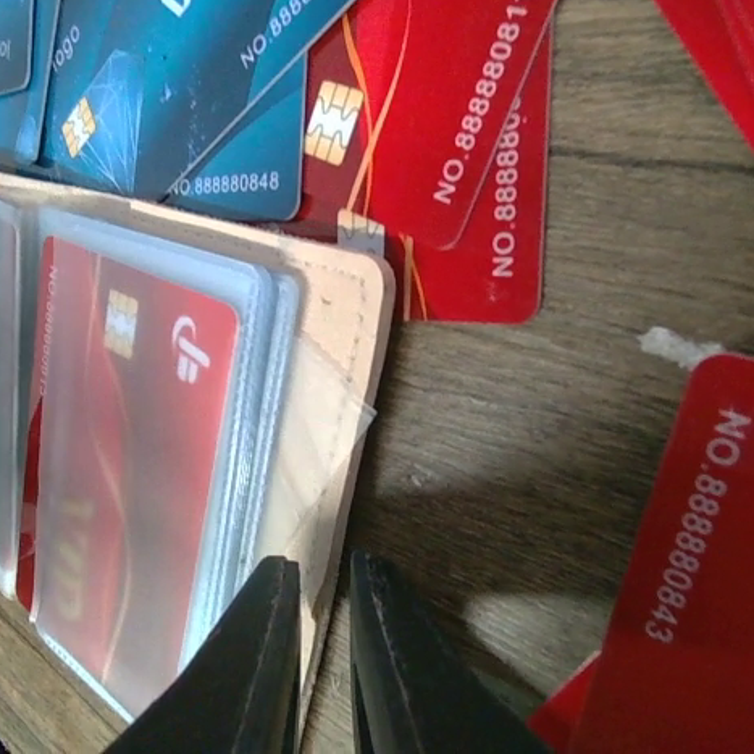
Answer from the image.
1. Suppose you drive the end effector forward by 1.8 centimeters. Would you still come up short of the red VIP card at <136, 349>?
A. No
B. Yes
B
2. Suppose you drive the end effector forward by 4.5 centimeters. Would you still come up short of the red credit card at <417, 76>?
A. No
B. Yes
A
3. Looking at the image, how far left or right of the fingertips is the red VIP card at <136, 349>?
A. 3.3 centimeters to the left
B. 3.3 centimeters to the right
A
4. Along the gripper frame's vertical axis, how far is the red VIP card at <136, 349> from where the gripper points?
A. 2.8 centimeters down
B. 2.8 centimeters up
B
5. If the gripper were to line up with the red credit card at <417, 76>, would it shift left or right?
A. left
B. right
B
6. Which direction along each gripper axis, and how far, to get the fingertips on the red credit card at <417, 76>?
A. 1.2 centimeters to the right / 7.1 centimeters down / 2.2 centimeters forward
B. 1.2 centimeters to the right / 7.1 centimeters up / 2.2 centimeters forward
B
